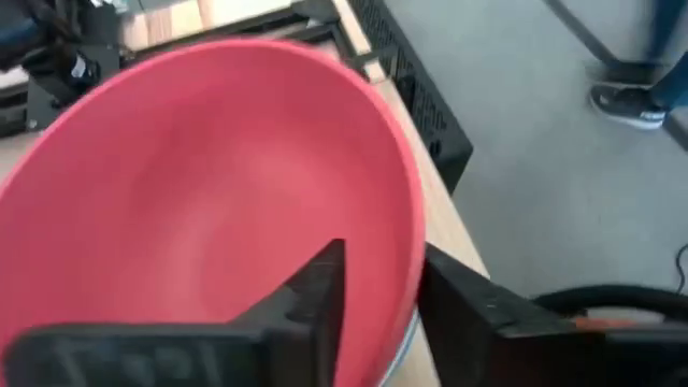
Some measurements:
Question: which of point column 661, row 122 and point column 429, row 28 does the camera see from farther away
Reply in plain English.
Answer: Between point column 661, row 122 and point column 429, row 28, the one lying at greater depth is point column 429, row 28.

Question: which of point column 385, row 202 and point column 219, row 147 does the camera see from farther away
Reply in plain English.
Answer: Between point column 385, row 202 and point column 219, row 147, the one lying at greater depth is point column 219, row 147.

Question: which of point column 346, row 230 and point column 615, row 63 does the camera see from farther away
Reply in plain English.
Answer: Between point column 346, row 230 and point column 615, row 63, the one lying at greater depth is point column 615, row 63.

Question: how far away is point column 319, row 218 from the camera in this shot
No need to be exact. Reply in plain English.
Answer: As far as I can tell, point column 319, row 218 is 17 centimeters from the camera.

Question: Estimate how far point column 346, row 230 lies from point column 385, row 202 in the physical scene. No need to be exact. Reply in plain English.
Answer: Taking depth into account, point column 385, row 202 and point column 346, row 230 are 3 centimeters apart.

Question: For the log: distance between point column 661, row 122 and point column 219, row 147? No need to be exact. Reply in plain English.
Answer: The segment joining point column 661, row 122 and point column 219, row 147 has a length of 178 centimeters.

